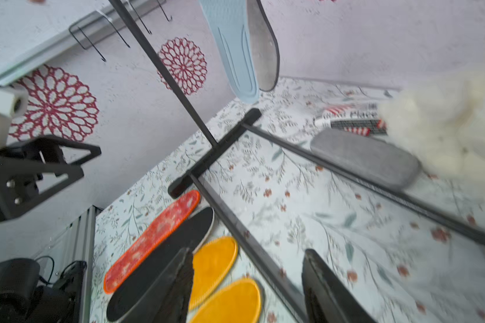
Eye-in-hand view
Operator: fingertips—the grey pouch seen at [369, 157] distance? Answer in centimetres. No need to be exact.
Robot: 27
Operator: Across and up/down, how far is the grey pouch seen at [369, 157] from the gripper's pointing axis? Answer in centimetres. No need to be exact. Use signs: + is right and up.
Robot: (18, -5)
